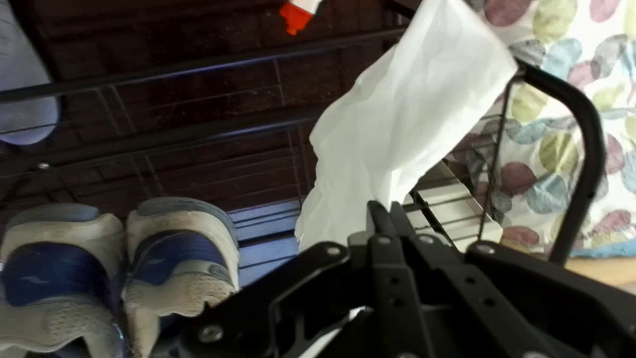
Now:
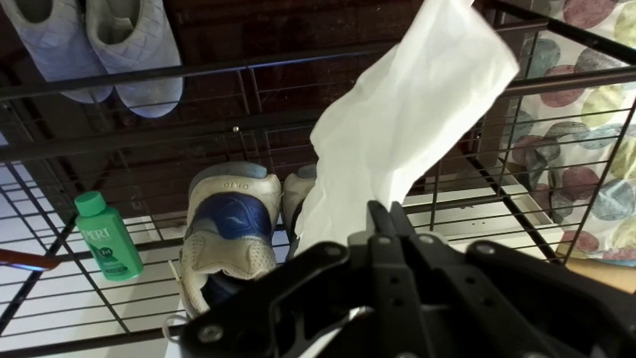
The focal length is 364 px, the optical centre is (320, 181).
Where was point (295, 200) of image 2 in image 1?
[132, 243]
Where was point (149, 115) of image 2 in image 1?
[20, 141]
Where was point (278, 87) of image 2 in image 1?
[176, 103]
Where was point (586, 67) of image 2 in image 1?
hidden
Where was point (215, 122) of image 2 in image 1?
[21, 159]
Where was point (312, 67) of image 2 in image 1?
[210, 80]
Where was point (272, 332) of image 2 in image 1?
on the gripper
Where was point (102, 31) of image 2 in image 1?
out of view
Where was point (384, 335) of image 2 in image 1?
on the gripper
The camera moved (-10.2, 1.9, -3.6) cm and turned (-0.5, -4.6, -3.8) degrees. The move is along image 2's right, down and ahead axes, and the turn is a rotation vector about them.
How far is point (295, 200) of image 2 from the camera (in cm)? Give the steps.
Same point in image 1: (132, 243)
Lens distortion: small
With the camera's turn undone = (132, 243) rotated by (0.5, 4.6, 3.8) degrees = (164, 226)
Disparity in x = 164 - 295 = -131 px
Pixels from centre = 164 - 320 = -156 px
Depth = (focal length · move right - pixels from centre · move ahead) / disparity = (364 · (-10.2) - (-156) · (-3.6)) / (-131) = (-3712.8 - 561.6) / (-131) = -4274.4 / (-131) = 32.6 cm
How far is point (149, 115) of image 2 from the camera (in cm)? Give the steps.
Same point in image 1: (20, 141)
Lens distortion: small
With the camera's turn undone = (20, 141) rotated by (0.5, 4.6, 3.8) degrees = (69, 123)
Disparity in x = 69 - 149 = -80 px
Pixels from centre = 69 - 320 = -251 px
Depth = (focal length · move right - pixels from centre · move ahead) / disparity = (364 · (-10.2) - (-251) · (-3.6)) / (-80) = (-3712.8 - 903.6) / (-80) = -4616.4 / (-80) = 57.7 cm
